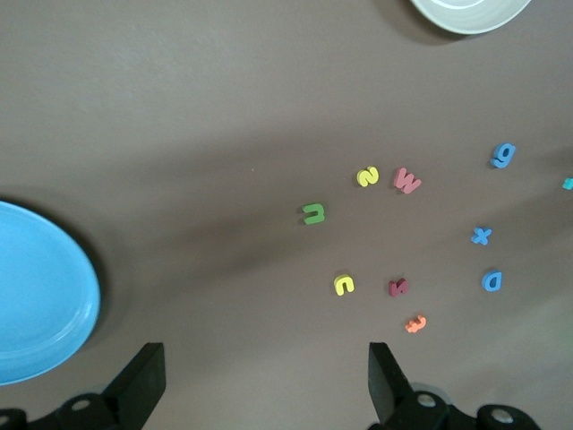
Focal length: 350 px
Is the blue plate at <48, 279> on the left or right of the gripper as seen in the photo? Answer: The answer is left.
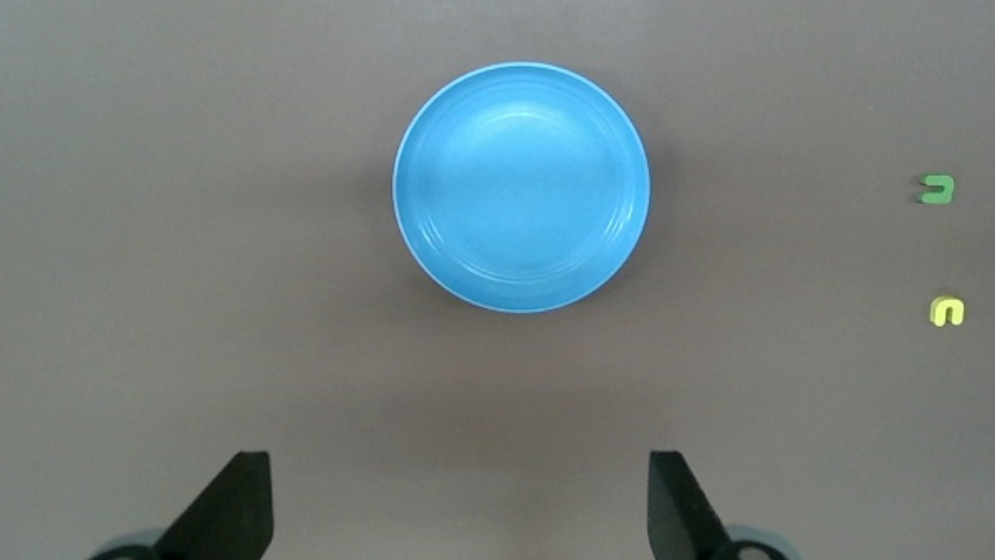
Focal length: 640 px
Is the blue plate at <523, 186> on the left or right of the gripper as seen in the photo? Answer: The answer is right.
